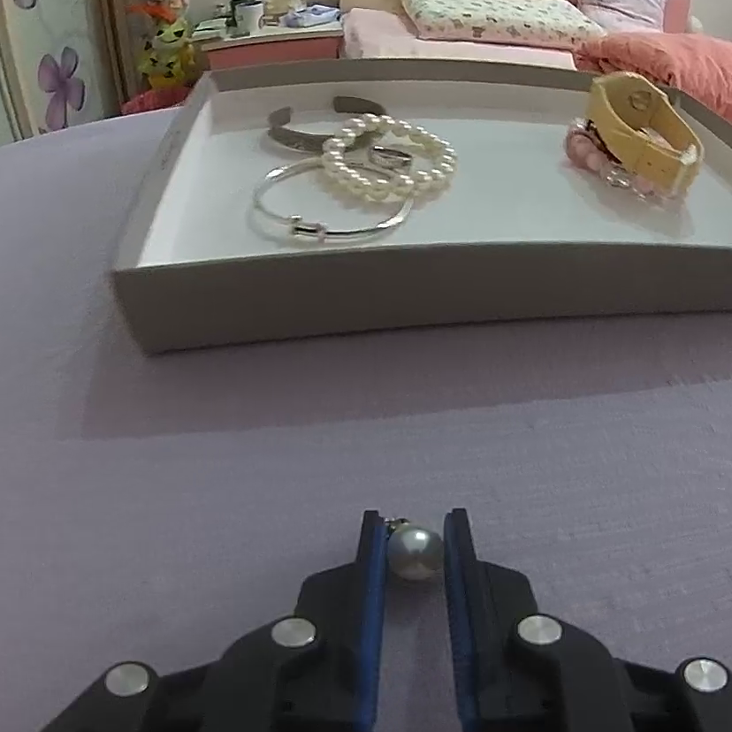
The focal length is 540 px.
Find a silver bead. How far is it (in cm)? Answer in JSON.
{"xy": [415, 551], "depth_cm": 12.1}
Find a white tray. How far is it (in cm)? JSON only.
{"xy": [444, 271], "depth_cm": 15.9}
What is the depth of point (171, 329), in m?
0.16
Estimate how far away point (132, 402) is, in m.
0.15
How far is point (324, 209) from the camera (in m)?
0.22
